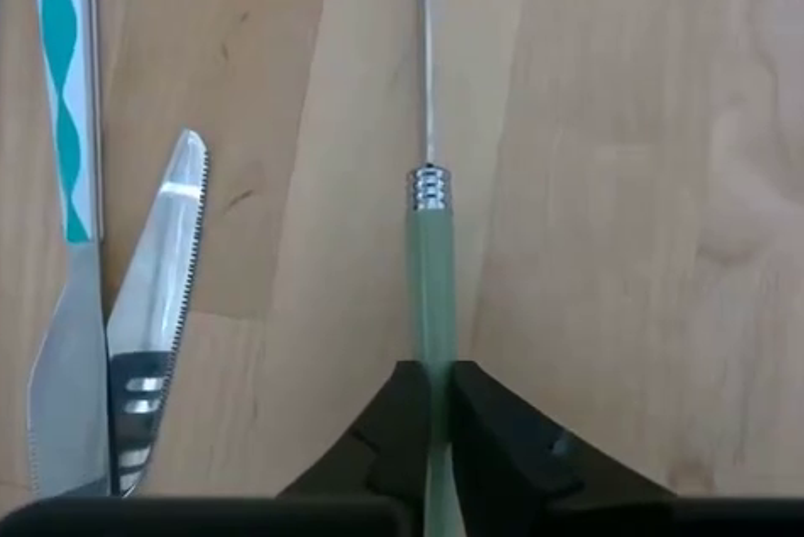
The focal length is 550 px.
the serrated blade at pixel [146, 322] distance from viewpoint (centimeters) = 11.9
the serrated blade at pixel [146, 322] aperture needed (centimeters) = 1.5
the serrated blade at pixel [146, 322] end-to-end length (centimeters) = 7.8
